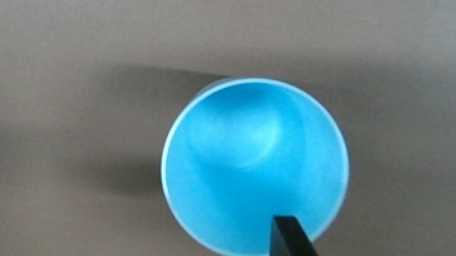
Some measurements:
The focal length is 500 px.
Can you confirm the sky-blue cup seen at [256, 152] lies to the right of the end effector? yes
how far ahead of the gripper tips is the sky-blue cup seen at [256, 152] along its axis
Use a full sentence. The axial distance from the jaws to the sky-blue cup seen at [256, 152] is 11.9 cm.
